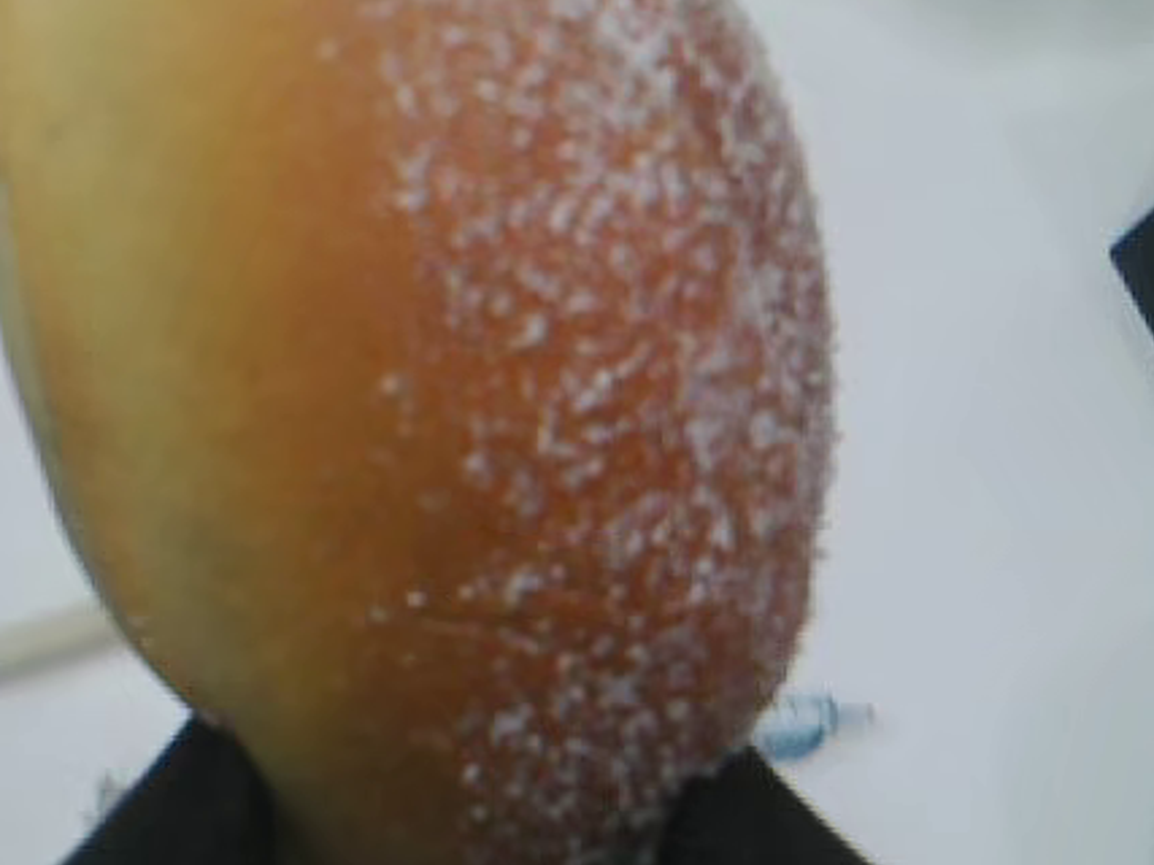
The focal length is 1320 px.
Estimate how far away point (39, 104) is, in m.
0.080
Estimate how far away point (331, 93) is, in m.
0.075
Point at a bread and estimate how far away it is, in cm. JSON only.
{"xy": [393, 201], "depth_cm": 7.6}
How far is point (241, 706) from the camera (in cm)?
9.4
